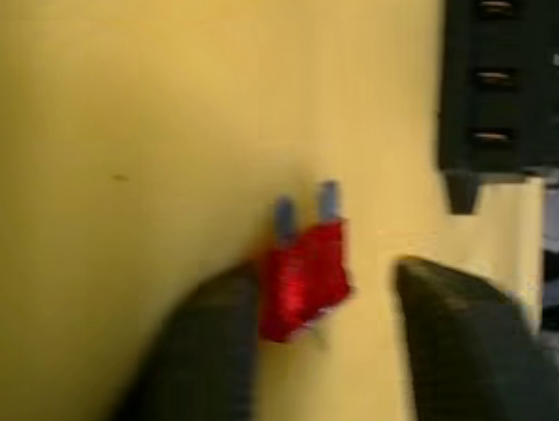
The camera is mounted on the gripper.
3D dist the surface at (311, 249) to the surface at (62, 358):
4.4 cm.
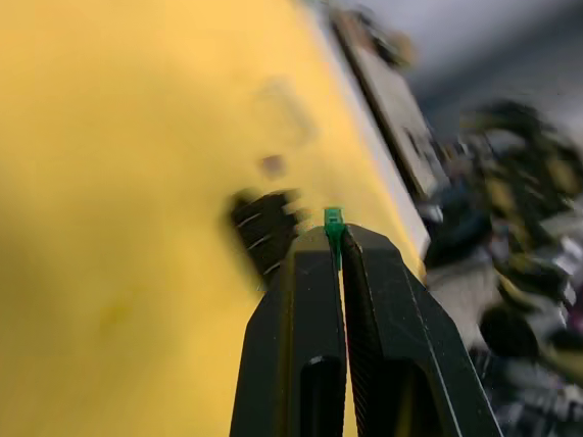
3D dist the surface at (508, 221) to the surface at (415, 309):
23.6 cm.
